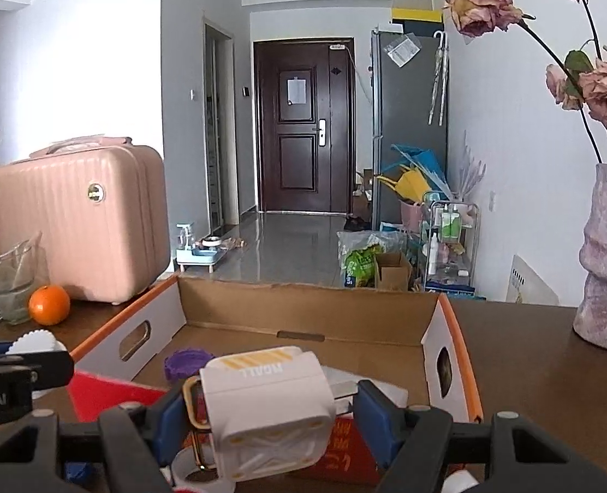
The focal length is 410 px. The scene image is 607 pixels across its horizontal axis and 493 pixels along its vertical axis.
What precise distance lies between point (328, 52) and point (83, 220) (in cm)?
453.9

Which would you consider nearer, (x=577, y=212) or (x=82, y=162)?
(x=82, y=162)

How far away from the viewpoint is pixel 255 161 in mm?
4883

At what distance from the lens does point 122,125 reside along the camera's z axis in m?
2.70

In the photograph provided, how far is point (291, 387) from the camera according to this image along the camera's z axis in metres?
0.12

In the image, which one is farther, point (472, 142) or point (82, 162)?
point (472, 142)

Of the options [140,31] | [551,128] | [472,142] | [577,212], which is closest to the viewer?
[577,212]

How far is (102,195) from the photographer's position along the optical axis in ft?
1.67

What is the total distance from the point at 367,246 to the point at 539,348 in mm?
2356

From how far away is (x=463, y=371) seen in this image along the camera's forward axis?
0.30 m

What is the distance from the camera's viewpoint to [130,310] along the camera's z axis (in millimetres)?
398

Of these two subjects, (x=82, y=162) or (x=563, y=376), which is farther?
(x=82, y=162)

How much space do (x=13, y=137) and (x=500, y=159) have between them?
368.5 cm

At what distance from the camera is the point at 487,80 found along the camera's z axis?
1775 millimetres

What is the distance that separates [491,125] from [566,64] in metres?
1.60

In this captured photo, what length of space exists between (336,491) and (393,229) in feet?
9.05

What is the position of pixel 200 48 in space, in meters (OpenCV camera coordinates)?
(-0.871, -1.782, 3.223)

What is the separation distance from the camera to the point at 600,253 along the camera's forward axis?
0.43 meters

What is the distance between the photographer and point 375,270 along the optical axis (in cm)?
254.1

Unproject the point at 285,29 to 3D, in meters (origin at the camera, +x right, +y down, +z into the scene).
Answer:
(-0.170, -2.610, 4.364)

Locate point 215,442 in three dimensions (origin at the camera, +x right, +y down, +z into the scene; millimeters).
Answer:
(-26, 57, 108)

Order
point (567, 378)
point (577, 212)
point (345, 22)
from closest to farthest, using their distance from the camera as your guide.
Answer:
point (567, 378)
point (577, 212)
point (345, 22)

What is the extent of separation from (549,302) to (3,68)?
4.23m
